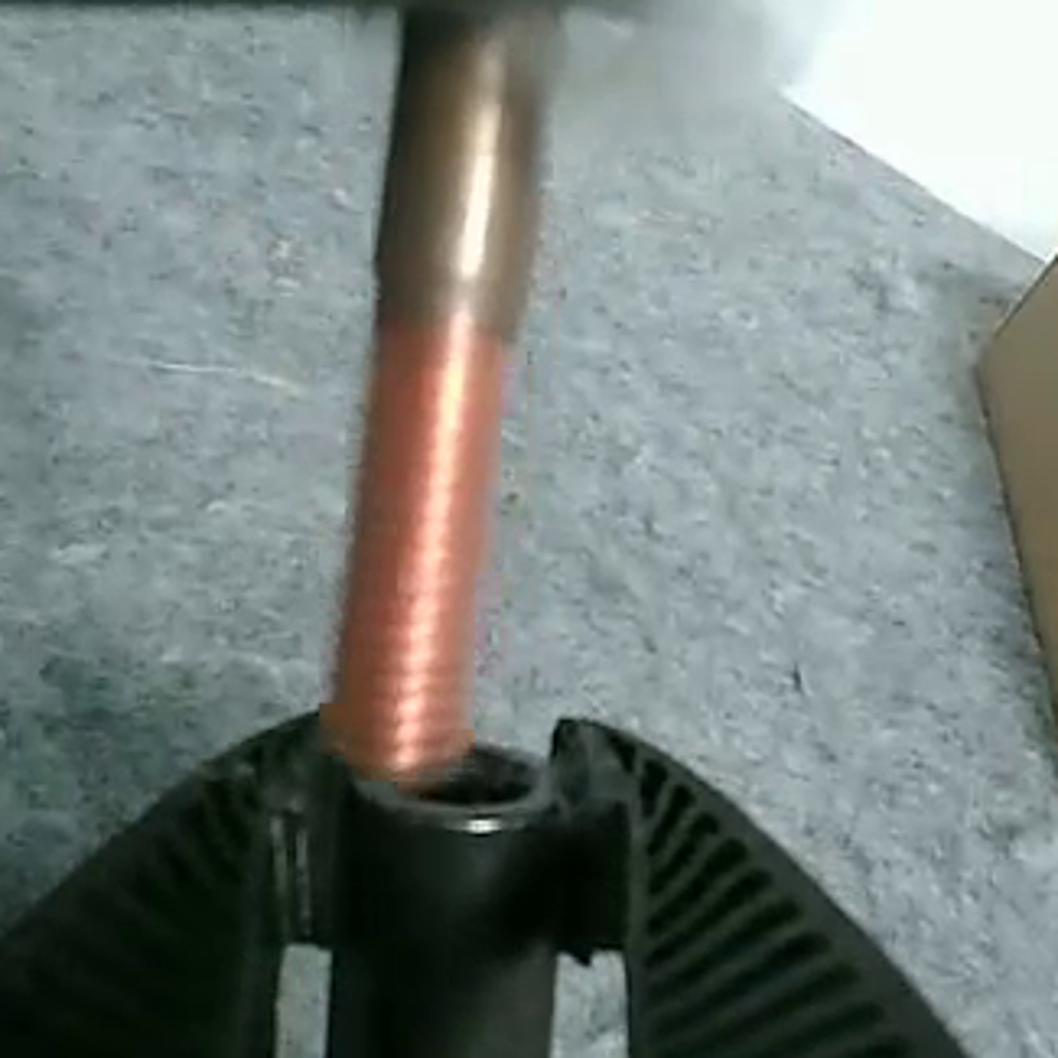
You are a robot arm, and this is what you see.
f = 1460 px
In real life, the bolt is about 5.6 centimeters long.
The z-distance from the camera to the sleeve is 11.1 centimeters.
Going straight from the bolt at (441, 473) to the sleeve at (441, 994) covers 3.9 centimeters.
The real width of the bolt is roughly 1.0 centimeters.
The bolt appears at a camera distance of 11.1 centimeters.
